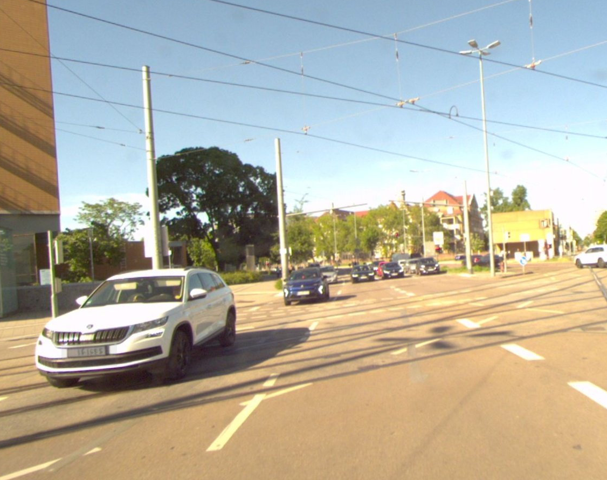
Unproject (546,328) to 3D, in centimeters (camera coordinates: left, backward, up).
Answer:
(-532, -978, -193)

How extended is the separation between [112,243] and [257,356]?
43231 mm

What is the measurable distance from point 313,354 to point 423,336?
2573 millimetres

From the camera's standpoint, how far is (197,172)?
7838 centimetres

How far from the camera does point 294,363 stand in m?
8.62

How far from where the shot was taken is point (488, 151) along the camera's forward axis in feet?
94.8

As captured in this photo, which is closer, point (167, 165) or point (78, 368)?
point (78, 368)

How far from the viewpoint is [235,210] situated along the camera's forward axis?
7318 centimetres

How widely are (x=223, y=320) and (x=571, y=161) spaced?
56.8 feet

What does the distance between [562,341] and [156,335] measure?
709cm

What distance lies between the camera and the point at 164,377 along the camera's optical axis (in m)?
7.37

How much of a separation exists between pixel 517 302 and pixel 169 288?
11.4 meters

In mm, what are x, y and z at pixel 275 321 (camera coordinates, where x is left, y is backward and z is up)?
(691, -15466, -2509)

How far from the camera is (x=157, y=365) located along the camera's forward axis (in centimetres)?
715

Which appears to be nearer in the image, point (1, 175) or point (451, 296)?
point (451, 296)

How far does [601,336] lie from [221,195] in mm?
68043

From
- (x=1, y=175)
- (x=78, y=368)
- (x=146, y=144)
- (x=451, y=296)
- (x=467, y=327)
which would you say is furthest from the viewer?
(x=1, y=175)

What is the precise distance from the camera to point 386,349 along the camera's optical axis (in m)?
8.92

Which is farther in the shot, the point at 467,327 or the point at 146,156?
the point at 146,156

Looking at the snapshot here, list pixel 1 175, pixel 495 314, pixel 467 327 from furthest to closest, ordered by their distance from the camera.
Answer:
pixel 1 175 → pixel 495 314 → pixel 467 327

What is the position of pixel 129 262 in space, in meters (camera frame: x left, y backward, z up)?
(17.20, -56.01, -2.45)

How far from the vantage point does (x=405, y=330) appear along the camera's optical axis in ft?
36.5

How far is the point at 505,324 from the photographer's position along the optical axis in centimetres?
1078
